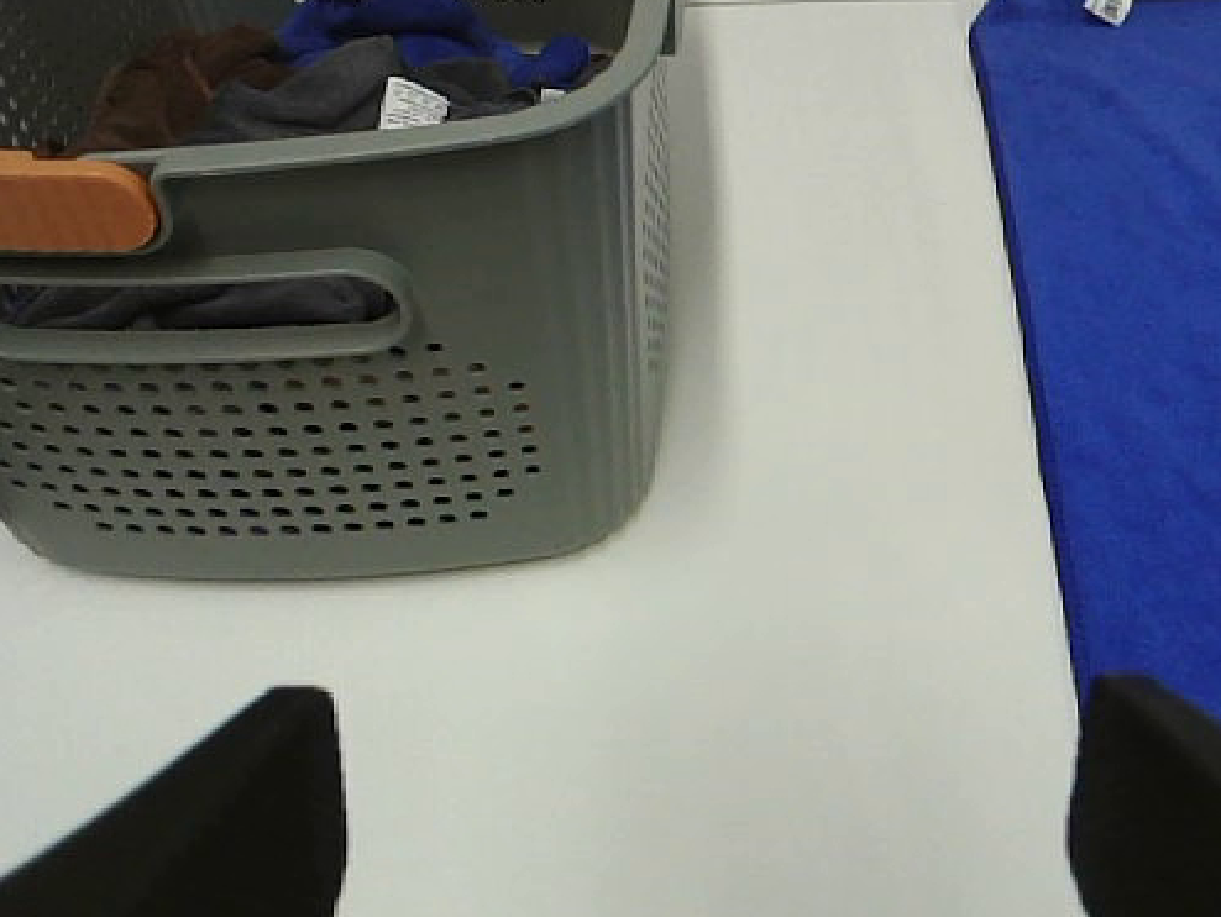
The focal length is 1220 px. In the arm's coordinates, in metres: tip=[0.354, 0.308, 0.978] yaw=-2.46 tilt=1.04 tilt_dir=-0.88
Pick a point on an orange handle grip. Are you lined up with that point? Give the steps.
Orange handle grip: at (30, 206)
Going straight down, the gripper lands: below the image
Gap right in the image: about -0.155 m
Gap up in the image: about 0.171 m
Image right, in the arm's axes = (cos(yaw), sin(yaw)) = (cos(-2.46), sin(-2.46)) = (-0.777, -0.630)
Image up, in the arm's axes = (-sin(yaw), cos(yaw)) = (0.630, -0.777)
Move = gap right * image right + gap up * image up = -0.155 * (-0.777, -0.630) + 0.171 * (0.630, -0.777) = (0.228, -0.035) m
Target = tip + move = (0.354, 0.308) + (0.228, -0.035) = (0.582, 0.273) m
Length of the move = sqrt(0.228^2 + (-0.035)^2) = 0.231 m
Lined up (within 0.02 m)? 0.231 >= 0.02, so no
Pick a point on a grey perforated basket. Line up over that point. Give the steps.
Grey perforated basket: at (490, 381)
Going straight down, the gripper lands: below the image
Gap right in the image: about -0.062 m
Gap up in the image: about 0.188 m
Image right, in the arm's axes = (cos(yaw), sin(yaw)) = (cos(-2.46), sin(-2.46)) = (-0.777, -0.630)
Image up, in the arm's axes = (-sin(yaw), cos(yaw)) = (0.630, -0.777)
Move = gap right * image right + gap up * image up = -0.062 * (-0.777, -0.630) + 0.188 * (0.630, -0.777) = (0.167, -0.107) m
Target = tip + move = (0.354, 0.308) + (0.167, -0.107) = (0.521, 0.201) m
Length of the move = sqrt(0.167^2 + (-0.107)^2) = 0.198 m
Lined up before moving (within 0.02 m)? 0.198 >= 0.02, so no
